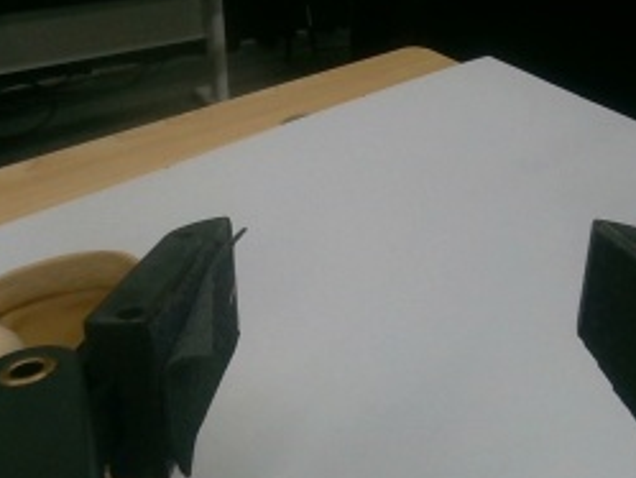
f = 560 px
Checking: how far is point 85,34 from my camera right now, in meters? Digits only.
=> 1.577
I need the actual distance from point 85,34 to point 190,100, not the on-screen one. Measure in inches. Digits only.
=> 17.7
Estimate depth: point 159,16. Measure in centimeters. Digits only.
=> 166.1
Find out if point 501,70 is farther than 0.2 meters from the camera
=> yep
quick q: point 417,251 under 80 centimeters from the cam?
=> yep
